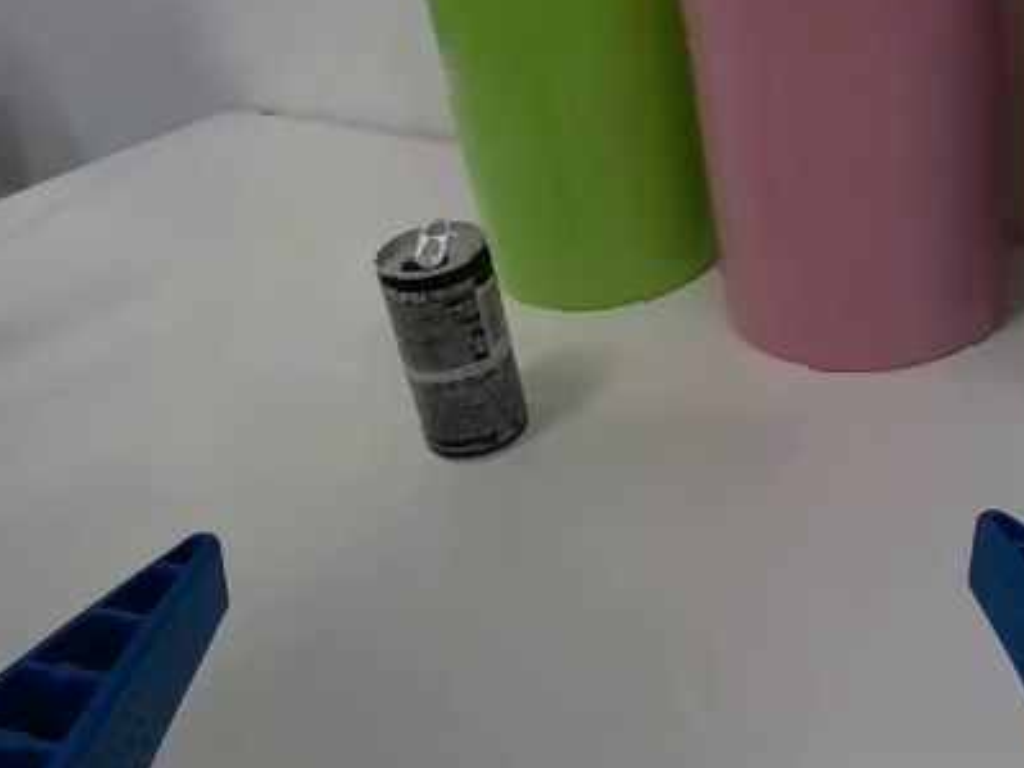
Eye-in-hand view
Give the true size of the can along its longest axis. In inches, please. Leave out the unit.

4.4

Measure the width of the can from the image. In inches, please. Leave out the unit.

1.9

How far is the lime green bin at x=565, y=62 from the can at x=442, y=296? In inches, please. Leave out the unit.

6.2

whats closer to the camera the pink bin at x=848, y=68 or the lime green bin at x=565, y=62

pink bin

